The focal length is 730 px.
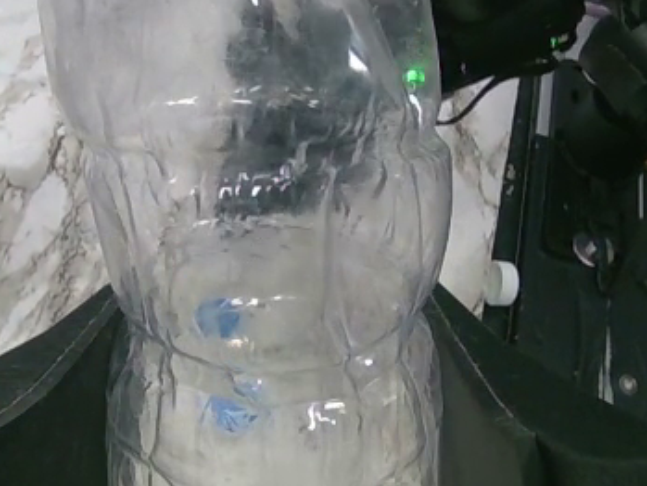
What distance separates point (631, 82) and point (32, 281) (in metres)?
0.393

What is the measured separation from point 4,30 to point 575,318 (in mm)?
463

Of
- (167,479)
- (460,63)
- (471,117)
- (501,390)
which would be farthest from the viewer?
(471,117)

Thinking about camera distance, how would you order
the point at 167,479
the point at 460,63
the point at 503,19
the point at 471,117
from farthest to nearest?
the point at 471,117, the point at 460,63, the point at 503,19, the point at 167,479

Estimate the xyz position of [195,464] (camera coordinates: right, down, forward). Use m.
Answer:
(-0.020, 0.034, 0.112)

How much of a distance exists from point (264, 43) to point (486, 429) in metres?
0.061

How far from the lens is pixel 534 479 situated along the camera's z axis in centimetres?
6.8

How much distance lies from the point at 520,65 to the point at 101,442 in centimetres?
26.3

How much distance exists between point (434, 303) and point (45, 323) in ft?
1.166

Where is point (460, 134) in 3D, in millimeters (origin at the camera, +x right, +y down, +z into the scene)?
(107, -85, 564)

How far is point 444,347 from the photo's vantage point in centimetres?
11.1

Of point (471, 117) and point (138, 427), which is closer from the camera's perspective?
point (138, 427)

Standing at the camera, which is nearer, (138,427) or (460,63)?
(138,427)

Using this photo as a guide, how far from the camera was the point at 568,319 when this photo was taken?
0.492 metres

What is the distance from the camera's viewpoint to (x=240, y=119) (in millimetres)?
105

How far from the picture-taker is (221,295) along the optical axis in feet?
0.366

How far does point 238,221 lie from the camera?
0.108m

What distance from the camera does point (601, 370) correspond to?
478 millimetres

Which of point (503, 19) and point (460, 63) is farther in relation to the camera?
point (460, 63)

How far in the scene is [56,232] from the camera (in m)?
0.459

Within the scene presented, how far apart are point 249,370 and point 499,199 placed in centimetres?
45.1

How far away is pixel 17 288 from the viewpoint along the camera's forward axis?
17.18 inches

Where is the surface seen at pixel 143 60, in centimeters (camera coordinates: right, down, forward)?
(-2.7, -2.7, 10.7)
